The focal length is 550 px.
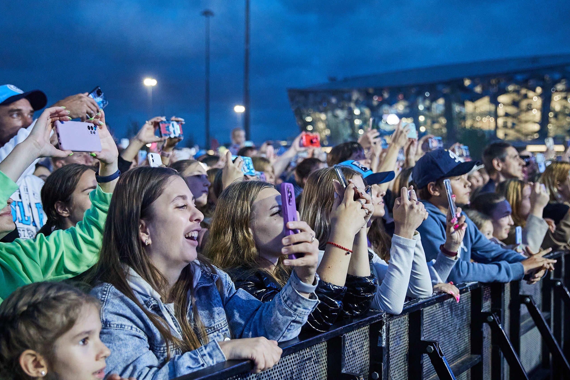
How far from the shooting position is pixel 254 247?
107 inches

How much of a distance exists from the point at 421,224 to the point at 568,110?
71.2 meters

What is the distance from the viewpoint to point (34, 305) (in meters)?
1.65

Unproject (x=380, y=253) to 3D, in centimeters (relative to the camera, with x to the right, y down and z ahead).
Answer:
(69, 46, 399)

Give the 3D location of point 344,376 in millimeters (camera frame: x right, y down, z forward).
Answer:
(239, 752, 2223)

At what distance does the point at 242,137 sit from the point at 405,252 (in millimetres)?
7908

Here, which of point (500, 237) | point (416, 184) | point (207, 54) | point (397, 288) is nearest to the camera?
point (397, 288)

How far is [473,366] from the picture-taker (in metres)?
3.45

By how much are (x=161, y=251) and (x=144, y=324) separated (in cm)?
32

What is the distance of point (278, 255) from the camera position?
2.79 meters

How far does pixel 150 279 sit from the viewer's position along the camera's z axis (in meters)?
2.14

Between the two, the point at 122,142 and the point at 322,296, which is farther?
the point at 122,142

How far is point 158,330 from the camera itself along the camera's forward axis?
1993 mm

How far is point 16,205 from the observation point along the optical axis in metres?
4.01

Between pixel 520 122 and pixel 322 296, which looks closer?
pixel 322 296

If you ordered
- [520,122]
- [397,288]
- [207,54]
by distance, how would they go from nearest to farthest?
[397,288] → [207,54] → [520,122]

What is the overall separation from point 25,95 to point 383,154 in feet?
11.3

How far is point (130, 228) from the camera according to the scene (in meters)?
2.19

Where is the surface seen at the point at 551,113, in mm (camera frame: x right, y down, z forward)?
(32436, -9269, 67466)

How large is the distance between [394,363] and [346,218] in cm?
86

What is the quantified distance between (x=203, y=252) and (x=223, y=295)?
623mm

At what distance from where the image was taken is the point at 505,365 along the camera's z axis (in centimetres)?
390

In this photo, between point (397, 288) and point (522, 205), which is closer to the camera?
point (397, 288)
